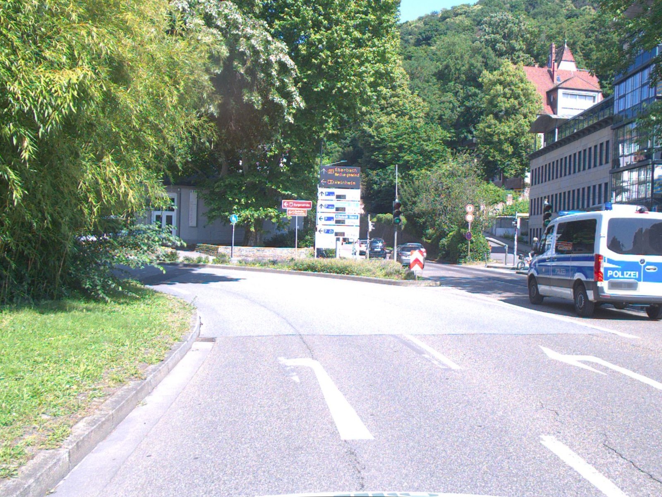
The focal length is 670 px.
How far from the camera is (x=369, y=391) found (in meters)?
7.00

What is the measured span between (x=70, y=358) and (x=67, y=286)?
262 inches

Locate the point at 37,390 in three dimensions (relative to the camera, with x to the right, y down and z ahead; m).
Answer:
(-2.51, 1.16, 5.80)

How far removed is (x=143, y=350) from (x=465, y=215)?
41929 mm

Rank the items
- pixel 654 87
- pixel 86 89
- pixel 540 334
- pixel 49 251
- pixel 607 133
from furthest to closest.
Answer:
pixel 607 133, pixel 654 87, pixel 49 251, pixel 540 334, pixel 86 89

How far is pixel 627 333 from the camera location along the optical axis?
11.6 m

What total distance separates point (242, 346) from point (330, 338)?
1.52 m

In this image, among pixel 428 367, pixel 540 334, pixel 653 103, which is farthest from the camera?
pixel 653 103

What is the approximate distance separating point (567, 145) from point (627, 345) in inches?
2325

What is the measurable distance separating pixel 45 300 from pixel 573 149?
58.6m

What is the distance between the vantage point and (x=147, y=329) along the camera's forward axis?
386 inches

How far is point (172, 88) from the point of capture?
565 inches

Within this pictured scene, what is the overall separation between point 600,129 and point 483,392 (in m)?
54.9

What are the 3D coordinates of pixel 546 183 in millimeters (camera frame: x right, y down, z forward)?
(23414, -6758, 71797)

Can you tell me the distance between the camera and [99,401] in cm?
576

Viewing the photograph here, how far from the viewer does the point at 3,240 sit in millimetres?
10199

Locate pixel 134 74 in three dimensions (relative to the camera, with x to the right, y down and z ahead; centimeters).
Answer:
(-343, -288, 1175)

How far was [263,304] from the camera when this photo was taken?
17.2 meters

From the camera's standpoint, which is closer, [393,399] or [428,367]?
[393,399]

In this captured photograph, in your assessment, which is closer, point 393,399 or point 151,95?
point 393,399

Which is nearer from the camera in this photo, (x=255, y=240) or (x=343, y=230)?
(x=343, y=230)

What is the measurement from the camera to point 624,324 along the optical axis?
13.4 metres

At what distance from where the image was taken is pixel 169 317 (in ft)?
39.4
